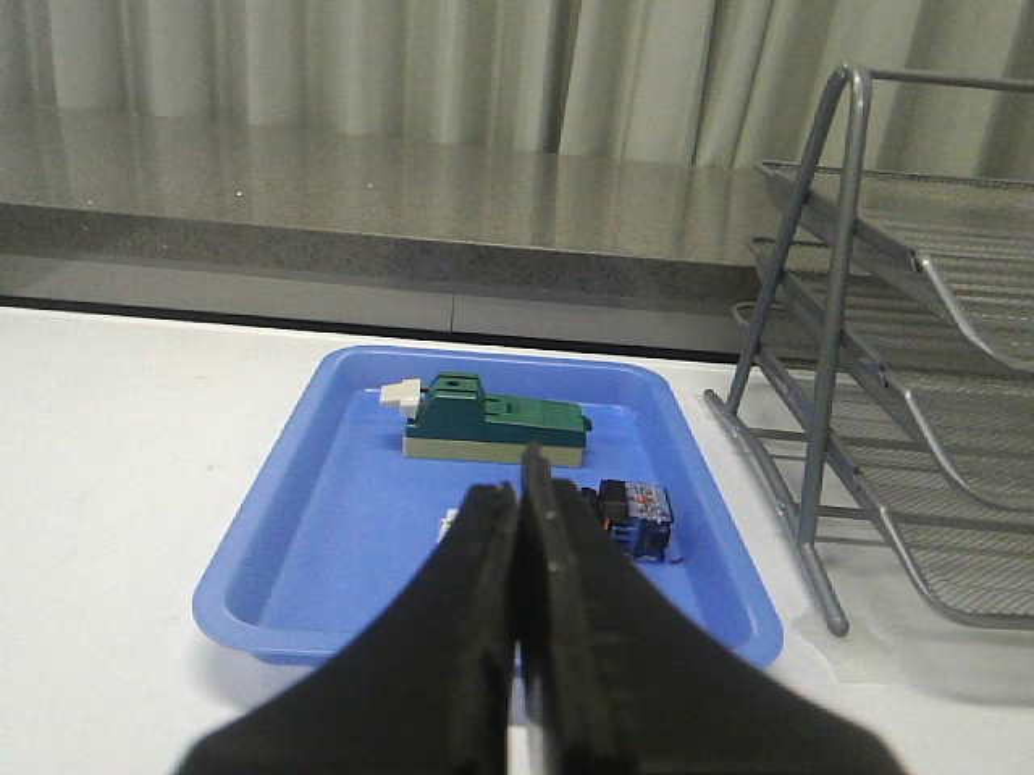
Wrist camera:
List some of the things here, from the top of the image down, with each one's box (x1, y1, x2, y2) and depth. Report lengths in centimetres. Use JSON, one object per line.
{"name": "blue tray", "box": [194, 347, 782, 667], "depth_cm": 45.4}
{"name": "green plastic part", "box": [406, 371, 591, 449], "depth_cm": 51.3}

